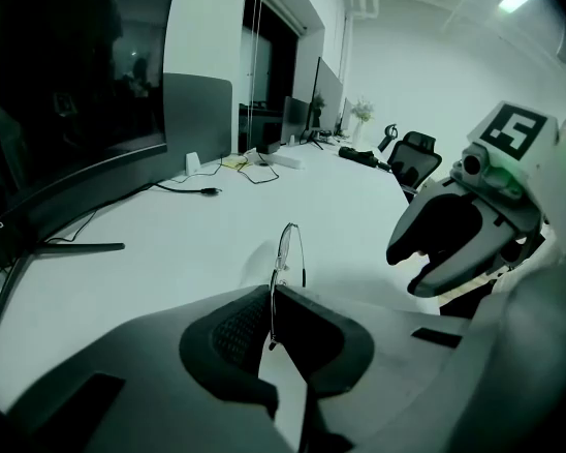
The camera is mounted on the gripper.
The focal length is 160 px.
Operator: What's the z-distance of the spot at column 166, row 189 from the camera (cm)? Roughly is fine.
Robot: 30 centimetres.
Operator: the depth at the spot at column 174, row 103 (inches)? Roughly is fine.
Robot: 9 inches.
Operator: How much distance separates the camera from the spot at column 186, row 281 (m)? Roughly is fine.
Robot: 0.16 metres.
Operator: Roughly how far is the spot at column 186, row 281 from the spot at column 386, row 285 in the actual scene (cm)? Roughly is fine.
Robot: 26 centimetres.
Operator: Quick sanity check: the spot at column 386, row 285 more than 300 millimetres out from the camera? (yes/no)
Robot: No.
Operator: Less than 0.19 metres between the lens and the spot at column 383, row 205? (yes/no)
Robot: No.
